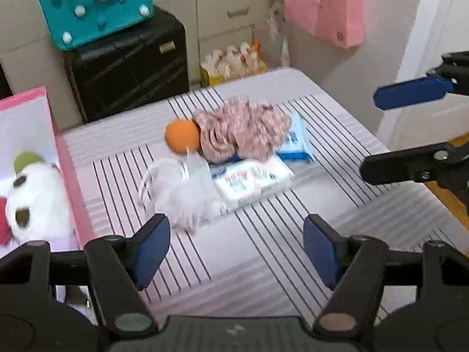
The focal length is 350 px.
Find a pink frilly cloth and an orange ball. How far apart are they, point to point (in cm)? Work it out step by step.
Pink frilly cloth: pixel (244, 129), depth ≈ 37.7 cm
Orange ball: pixel (182, 136), depth ≈ 40.1 cm
Gap across the image ≈ 7.1 cm
Depth gap = 40.1 - 37.7 = 2.4 cm
Distance = sqrt(gap across the image^2 + depth gap^2) = sqrt(7.1^2 + 2.4^2) = 7.5 cm
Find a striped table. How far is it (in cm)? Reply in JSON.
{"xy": [277, 239], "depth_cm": 34.1}
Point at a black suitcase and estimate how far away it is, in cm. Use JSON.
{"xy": [127, 71], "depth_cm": 92.9}
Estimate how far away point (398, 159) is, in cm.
16.5
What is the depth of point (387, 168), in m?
0.170
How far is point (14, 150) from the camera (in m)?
0.354
